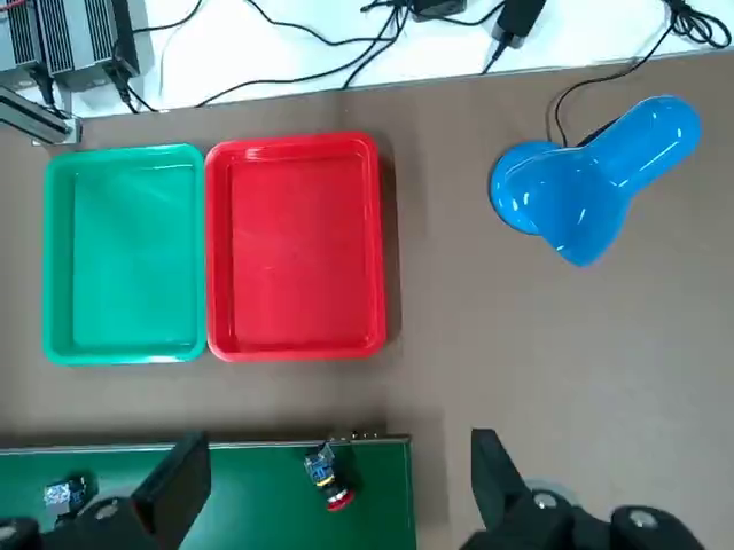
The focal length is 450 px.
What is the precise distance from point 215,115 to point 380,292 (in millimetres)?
393

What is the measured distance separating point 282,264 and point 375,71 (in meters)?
0.334

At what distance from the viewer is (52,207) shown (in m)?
0.690

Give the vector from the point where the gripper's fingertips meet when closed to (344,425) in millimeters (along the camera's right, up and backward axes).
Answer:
(-27, -165, -500)

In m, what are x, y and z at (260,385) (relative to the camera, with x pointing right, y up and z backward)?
(-0.162, -0.164, -0.670)

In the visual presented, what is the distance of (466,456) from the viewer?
63.7 cm

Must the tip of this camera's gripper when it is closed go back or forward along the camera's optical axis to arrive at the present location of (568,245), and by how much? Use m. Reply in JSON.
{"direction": "forward", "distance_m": 0.189}

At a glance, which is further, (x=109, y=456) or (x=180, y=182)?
(x=180, y=182)

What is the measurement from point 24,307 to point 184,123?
0.395 m

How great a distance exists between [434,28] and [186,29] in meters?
0.405

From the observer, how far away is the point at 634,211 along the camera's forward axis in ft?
2.108

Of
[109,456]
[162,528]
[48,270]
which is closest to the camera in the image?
[162,528]

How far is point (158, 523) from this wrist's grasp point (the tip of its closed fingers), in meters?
0.065

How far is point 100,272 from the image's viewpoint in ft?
2.309

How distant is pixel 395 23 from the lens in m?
0.696

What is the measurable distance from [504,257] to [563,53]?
12.84 inches

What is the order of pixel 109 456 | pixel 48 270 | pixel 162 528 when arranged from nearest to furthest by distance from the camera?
pixel 162 528, pixel 109 456, pixel 48 270

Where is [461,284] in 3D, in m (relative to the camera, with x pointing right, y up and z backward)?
(0.137, -0.011, -0.657)

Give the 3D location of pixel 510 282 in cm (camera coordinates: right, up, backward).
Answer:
(20.9, -0.8, -65.1)

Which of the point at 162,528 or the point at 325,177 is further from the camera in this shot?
the point at 325,177

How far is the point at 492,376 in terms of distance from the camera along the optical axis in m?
0.643

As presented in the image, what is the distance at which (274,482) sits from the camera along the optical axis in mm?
589

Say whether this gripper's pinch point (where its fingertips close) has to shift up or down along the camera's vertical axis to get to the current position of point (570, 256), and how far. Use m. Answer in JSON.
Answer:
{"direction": "up", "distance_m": 0.071}

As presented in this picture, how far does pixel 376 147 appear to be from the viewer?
683mm

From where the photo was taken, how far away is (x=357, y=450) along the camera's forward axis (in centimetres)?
58.2

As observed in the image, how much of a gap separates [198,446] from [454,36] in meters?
0.723

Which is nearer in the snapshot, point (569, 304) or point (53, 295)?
point (569, 304)
